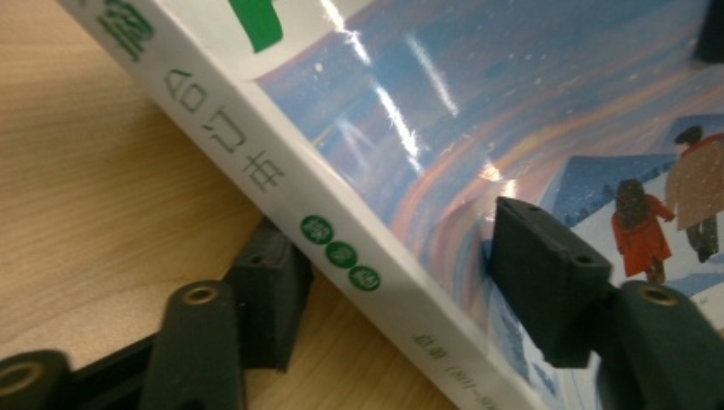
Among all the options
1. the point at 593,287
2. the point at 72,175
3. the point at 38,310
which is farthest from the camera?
the point at 72,175

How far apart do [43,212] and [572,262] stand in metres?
0.13

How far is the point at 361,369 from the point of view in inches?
4.72

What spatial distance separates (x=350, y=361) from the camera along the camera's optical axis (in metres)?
0.12

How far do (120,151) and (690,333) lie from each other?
0.15m

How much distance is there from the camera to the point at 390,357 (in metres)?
0.13

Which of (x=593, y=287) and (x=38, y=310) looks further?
(x=38, y=310)

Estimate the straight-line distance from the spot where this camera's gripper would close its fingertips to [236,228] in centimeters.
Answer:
5.4

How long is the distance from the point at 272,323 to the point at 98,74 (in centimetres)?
12.0

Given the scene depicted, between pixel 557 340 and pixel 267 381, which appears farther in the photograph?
pixel 267 381

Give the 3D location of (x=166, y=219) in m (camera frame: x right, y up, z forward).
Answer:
(-0.061, -0.005, 0.115)

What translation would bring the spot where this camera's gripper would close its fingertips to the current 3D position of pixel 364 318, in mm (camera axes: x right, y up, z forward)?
(-10, -32, 12)

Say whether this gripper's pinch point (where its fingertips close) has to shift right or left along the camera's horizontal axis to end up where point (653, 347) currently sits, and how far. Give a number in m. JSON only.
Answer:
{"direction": "right", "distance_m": 0.030}

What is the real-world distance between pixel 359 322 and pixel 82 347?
7.7cm

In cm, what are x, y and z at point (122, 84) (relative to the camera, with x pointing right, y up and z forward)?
(-8.7, 4.3, 13.2)

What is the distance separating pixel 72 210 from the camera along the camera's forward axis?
4.05 inches

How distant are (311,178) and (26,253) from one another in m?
0.08

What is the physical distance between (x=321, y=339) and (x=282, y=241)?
0.06 m

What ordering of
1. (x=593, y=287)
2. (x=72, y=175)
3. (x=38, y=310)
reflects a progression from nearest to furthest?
1. (x=593, y=287)
2. (x=38, y=310)
3. (x=72, y=175)

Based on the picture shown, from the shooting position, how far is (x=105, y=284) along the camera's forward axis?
97 mm

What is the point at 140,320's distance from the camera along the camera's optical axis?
97mm

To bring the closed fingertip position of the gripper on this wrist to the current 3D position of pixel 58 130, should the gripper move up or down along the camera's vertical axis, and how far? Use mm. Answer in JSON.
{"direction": "up", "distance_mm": 29}

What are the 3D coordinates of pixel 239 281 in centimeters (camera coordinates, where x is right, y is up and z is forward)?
(-2.3, -1.4, 6.9)

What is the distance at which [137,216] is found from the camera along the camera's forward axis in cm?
11.1

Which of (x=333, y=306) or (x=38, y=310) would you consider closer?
(x=38, y=310)

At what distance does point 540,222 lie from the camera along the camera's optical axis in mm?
82

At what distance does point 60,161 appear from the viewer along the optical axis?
4.26 inches
